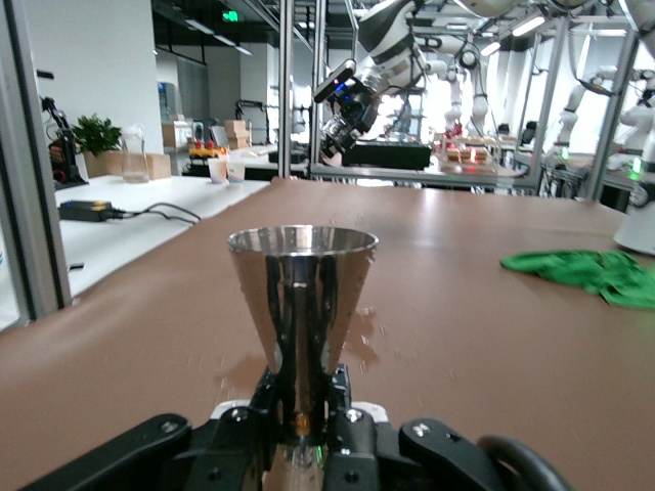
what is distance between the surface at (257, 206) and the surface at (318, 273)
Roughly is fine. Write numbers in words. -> one hundred four centimetres
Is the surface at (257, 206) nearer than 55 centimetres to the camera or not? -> no
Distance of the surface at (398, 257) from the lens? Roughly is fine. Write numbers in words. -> seventy-five centimetres
